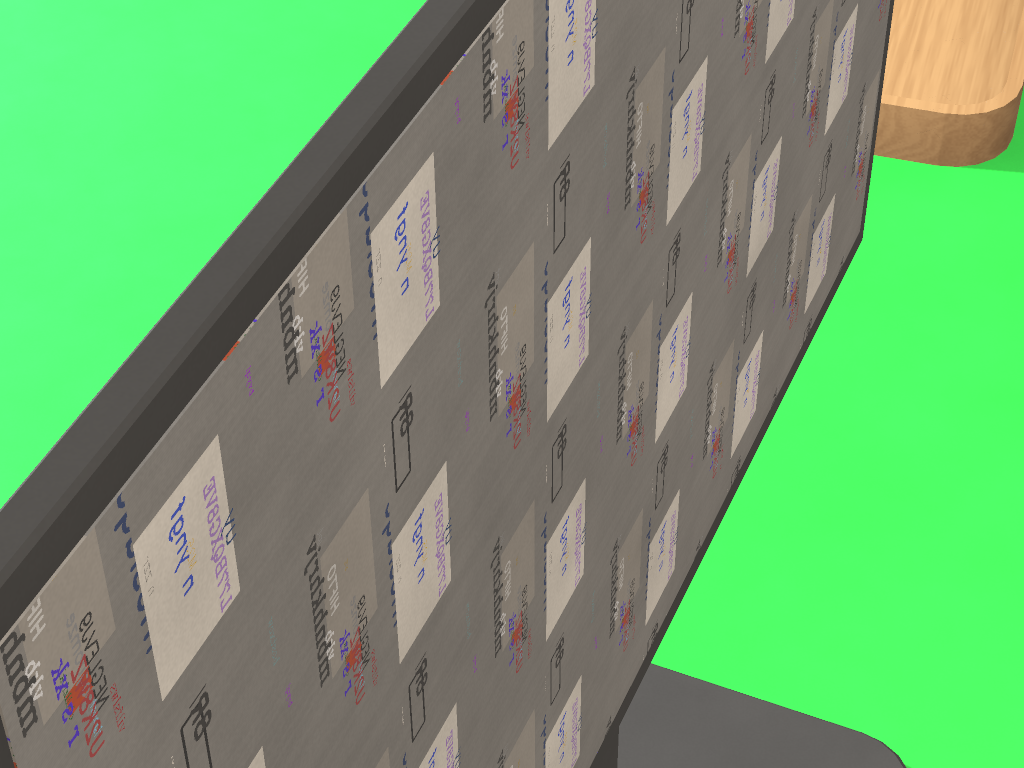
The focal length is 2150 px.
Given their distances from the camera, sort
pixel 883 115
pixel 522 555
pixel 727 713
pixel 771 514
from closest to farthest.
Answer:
pixel 522 555 → pixel 727 713 → pixel 771 514 → pixel 883 115

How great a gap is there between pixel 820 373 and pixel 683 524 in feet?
0.956

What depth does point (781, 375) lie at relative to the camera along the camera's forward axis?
74.6cm

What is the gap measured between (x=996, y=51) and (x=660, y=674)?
0.460m

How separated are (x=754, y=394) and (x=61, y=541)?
44.2 centimetres

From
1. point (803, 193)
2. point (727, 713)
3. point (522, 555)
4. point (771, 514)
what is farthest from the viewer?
point (771, 514)

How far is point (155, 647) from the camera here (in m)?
0.329

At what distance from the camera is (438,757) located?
1.593 ft

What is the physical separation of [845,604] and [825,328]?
163mm

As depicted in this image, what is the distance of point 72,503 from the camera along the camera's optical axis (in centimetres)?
29.3

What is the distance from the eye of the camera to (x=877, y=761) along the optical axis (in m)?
0.773

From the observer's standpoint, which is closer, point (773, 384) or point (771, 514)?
point (773, 384)

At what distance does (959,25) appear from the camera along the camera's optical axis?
112.8cm

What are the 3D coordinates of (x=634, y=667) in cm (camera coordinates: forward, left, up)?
(65.3, -3.7, -8.6)

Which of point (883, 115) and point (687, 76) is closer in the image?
point (687, 76)

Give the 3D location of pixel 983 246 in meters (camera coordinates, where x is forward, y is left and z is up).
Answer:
(1.000, -0.220, 0.064)

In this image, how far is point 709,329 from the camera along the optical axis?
62.3cm

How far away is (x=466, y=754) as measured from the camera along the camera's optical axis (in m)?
0.506

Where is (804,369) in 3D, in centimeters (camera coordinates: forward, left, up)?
(94.0, -12.8, 0.6)

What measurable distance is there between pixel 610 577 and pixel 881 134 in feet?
1.662

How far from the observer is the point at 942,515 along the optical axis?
2.872 feet

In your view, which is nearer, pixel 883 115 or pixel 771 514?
pixel 771 514

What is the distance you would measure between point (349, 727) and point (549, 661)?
13.8cm
